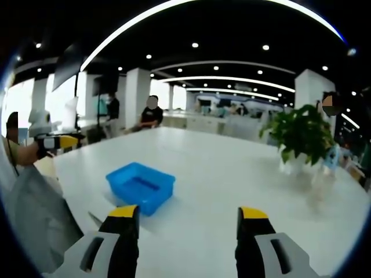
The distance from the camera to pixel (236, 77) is 377.3 centimeters.
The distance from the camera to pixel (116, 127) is 223.1 centimeters.
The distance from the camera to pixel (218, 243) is 18.3 centimeters.
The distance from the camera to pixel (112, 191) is 29.4 centimeters.
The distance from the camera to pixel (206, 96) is 517.2 centimeters.
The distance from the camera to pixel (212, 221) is 23.9 centimeters.
